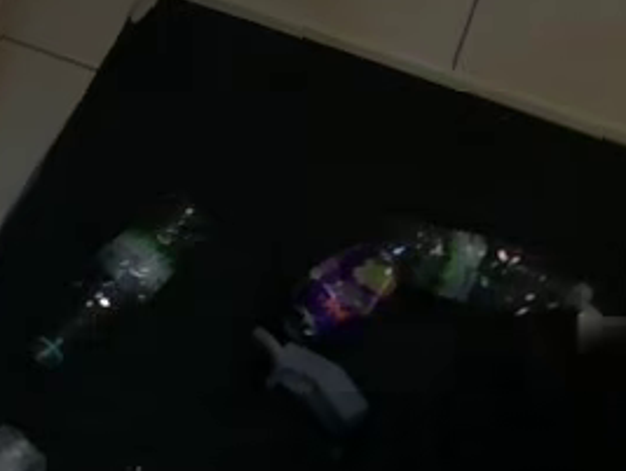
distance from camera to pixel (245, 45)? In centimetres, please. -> ~107.4 centimetres.
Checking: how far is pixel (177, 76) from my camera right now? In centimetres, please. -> ~102.9 centimetres.
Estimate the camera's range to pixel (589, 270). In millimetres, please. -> ~976 millimetres.
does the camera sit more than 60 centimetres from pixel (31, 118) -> Yep.
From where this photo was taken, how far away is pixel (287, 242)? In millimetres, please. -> ~927 millimetres.
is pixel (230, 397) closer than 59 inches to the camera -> Yep.
